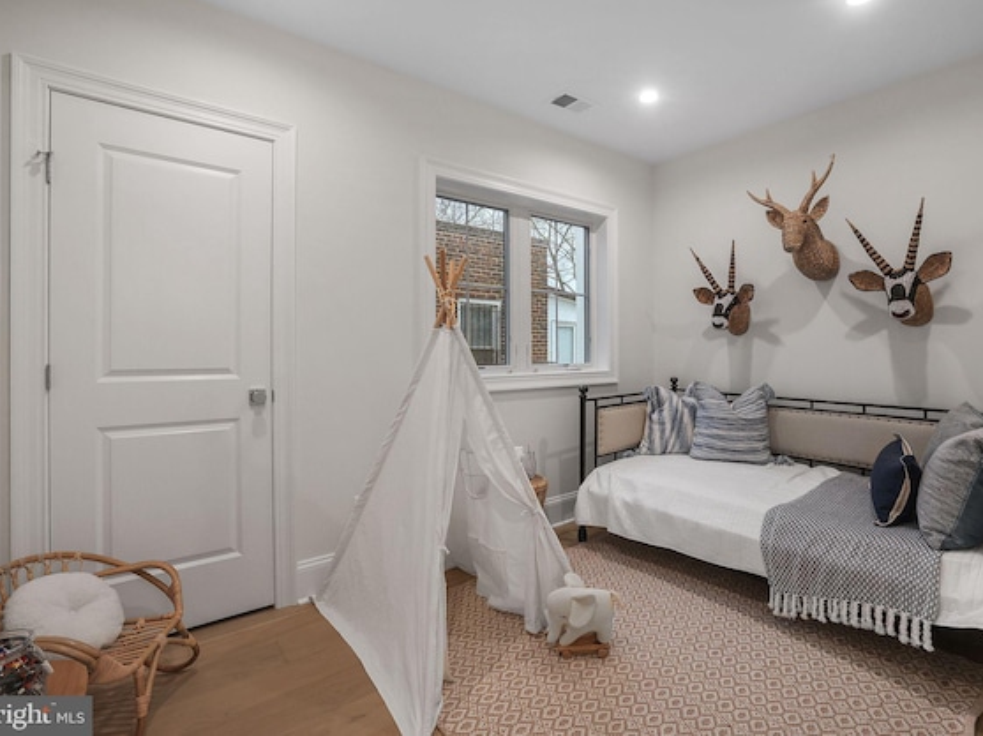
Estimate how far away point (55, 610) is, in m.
1.648
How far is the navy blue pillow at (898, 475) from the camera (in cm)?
212.1
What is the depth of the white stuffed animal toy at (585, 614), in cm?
201.2
